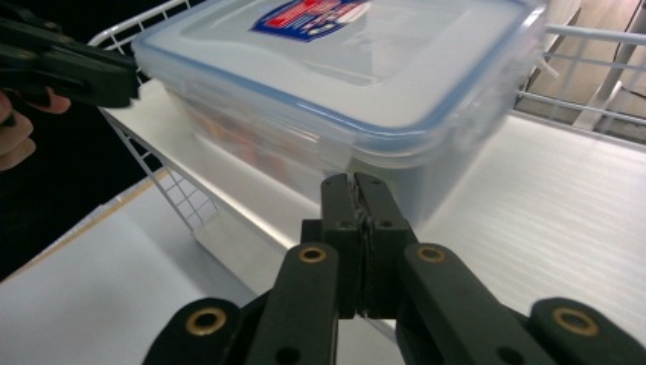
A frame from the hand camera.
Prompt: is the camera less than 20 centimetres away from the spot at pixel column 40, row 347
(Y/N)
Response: N

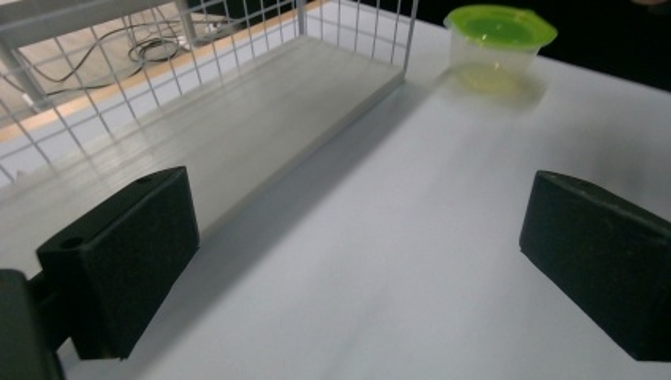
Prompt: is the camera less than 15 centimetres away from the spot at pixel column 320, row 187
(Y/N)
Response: N

